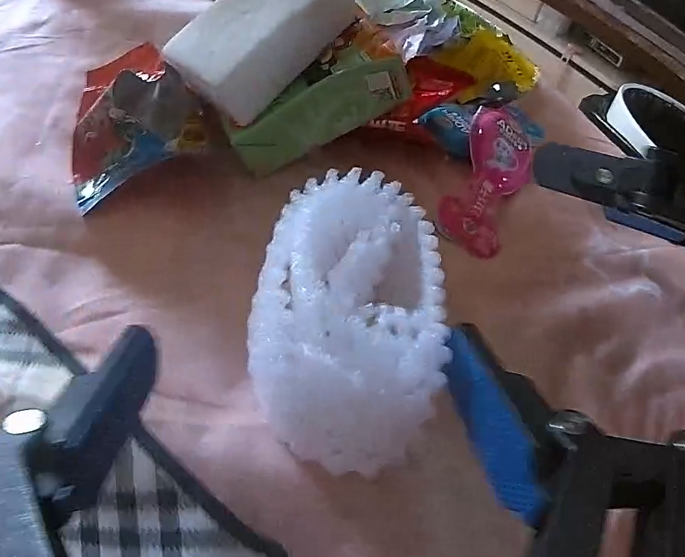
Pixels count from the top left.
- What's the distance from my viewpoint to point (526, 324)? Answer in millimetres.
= 192
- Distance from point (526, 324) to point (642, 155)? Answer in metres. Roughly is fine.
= 0.22
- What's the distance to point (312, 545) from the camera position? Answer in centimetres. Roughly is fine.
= 12
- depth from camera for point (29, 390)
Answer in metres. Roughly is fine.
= 0.12
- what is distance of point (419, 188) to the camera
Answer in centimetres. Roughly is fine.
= 23
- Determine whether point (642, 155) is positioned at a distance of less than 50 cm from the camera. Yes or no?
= Yes
